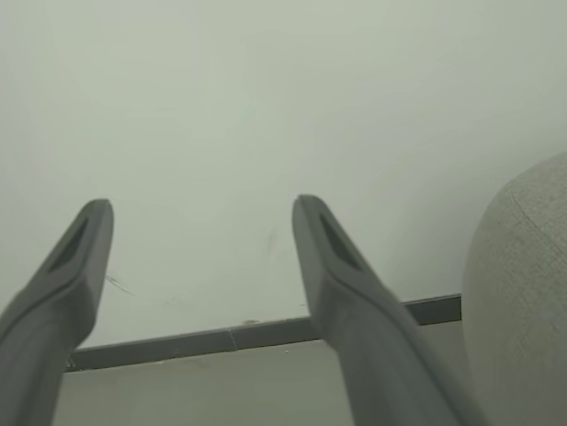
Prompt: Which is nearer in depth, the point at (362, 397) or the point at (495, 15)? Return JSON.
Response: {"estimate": "point at (362, 397)"}

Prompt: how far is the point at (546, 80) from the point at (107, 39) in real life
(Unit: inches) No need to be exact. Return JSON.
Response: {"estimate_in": 20}

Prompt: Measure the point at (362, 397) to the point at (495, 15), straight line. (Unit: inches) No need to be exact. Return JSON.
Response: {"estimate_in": 23}

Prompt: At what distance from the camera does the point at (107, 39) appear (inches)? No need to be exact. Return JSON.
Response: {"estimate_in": 21}

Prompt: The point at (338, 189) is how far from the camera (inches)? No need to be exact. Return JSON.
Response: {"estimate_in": 26}

